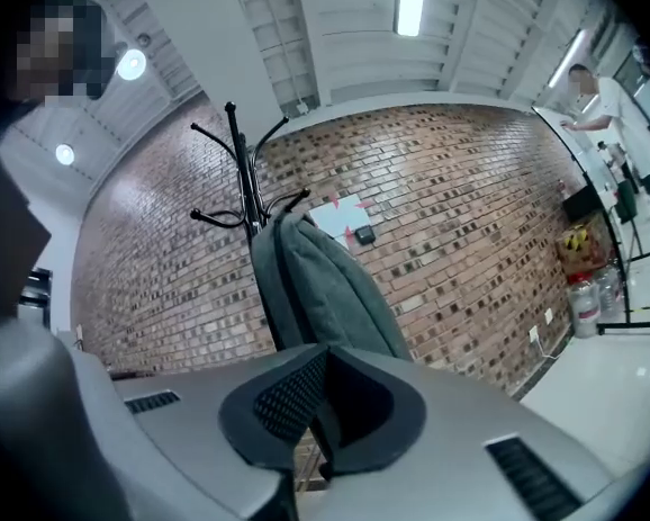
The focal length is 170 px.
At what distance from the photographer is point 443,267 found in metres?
0.80

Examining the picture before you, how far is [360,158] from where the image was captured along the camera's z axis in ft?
3.34

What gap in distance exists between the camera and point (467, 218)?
0.84 metres

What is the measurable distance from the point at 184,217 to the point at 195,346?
93.7 cm

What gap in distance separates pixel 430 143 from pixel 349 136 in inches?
24.51

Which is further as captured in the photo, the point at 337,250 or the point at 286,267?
the point at 337,250

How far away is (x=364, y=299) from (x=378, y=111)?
5.506 feet

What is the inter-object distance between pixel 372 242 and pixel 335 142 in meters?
0.80

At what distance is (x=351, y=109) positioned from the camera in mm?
1174

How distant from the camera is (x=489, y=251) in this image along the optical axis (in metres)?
0.78

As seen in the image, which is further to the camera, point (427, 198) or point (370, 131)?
point (370, 131)

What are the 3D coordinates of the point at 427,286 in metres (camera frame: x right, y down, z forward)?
(0.529, 0.133, 0.782)

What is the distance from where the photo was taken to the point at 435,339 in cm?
71.9

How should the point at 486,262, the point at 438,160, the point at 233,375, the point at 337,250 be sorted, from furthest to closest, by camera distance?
the point at 438,160
the point at 486,262
the point at 337,250
the point at 233,375

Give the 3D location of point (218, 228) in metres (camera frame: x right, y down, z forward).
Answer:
(-0.702, -0.208, 1.022)

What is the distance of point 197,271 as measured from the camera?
97.0 cm

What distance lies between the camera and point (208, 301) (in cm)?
91.0
